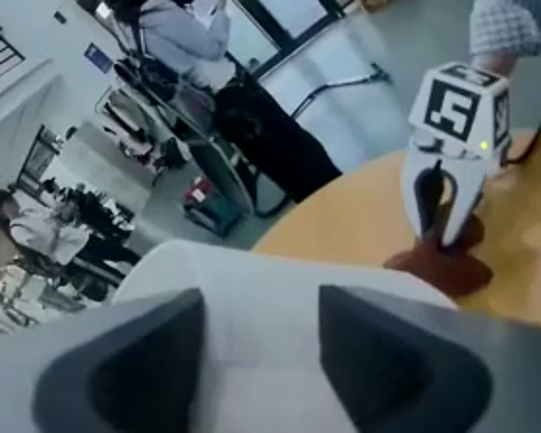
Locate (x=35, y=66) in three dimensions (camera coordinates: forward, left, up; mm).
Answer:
(2875, 3212, 1886)

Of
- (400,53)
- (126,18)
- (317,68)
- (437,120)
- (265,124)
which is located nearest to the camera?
(437,120)

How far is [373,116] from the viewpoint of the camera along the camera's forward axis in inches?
69.97

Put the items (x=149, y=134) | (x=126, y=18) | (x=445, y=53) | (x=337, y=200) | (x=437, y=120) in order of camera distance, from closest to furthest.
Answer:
(x=437, y=120) < (x=337, y=200) < (x=126, y=18) < (x=445, y=53) < (x=149, y=134)

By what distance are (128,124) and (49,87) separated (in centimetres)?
145.6

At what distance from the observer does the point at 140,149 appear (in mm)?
3780

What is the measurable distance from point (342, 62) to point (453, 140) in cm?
252.6

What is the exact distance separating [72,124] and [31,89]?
1.149 meters

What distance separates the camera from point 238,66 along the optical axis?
111.6cm

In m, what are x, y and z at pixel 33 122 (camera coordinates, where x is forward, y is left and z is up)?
(3.837, 4.004, 1.400)

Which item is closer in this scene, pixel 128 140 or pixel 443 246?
pixel 443 246

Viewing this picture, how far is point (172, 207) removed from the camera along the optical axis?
3.440 meters

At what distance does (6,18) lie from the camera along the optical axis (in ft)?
8.138

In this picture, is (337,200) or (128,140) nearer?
(337,200)

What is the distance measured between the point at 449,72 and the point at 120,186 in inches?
189.73

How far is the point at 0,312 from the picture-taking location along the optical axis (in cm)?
277.6

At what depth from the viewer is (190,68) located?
96.2 cm

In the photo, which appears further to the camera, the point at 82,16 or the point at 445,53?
the point at 82,16

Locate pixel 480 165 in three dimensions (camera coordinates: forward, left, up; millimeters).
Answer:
(262, -215, 43)

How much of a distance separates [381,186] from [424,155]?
25.4cm

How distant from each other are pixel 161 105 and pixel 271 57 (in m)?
2.898

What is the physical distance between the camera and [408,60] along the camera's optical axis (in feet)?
5.850

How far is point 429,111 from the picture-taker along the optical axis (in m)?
0.264
